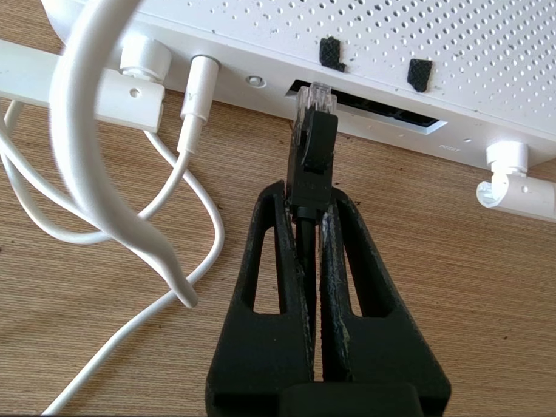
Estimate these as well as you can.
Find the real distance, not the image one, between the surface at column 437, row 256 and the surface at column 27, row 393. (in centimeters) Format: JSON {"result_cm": 15.1}
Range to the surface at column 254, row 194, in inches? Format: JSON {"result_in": 5.7}
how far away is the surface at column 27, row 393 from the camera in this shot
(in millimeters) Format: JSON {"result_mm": 111}
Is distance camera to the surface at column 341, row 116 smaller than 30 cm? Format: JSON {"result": true}
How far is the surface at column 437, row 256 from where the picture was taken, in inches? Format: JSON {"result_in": 6.4}
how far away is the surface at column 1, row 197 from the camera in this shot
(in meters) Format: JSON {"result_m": 0.120}
